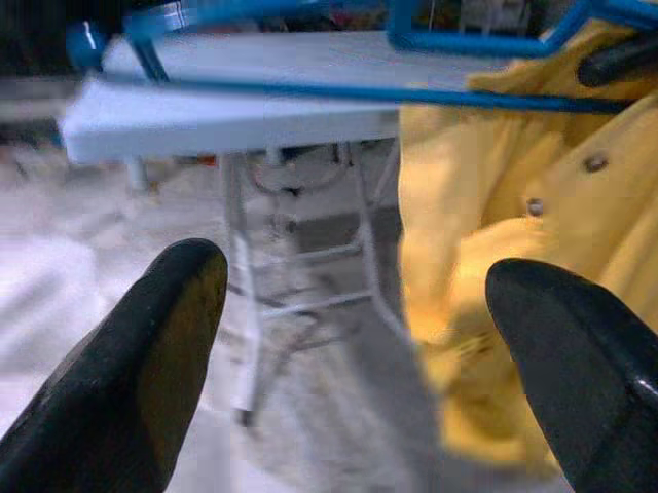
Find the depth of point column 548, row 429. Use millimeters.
~78 millimeters
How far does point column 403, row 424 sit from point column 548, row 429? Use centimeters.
~91.9 centimeters
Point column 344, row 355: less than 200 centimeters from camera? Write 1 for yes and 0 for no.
1
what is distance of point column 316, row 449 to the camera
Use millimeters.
~871 millimeters
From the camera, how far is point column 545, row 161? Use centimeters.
~27.4 centimeters
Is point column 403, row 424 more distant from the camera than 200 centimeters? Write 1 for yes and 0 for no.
0
